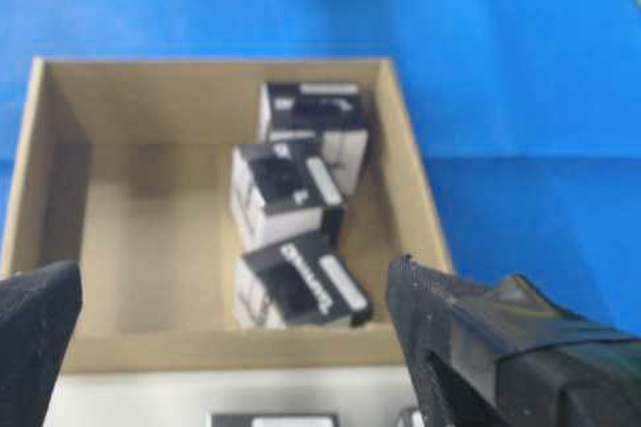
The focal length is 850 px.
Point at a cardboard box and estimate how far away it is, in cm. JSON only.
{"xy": [121, 184], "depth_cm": 54.1}
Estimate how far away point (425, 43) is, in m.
0.649
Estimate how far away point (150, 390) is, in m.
0.406
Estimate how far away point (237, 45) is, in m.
0.639
